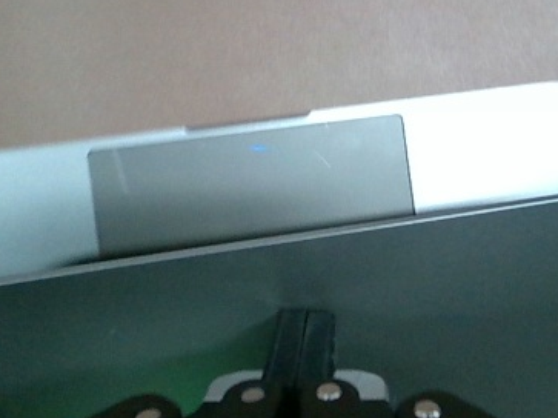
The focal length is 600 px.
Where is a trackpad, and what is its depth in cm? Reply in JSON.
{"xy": [251, 197], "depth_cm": 25.6}
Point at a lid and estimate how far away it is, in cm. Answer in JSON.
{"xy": [540, 303], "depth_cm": 17.5}
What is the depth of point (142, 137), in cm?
25.2
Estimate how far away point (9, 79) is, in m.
0.251
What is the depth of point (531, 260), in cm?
17.0
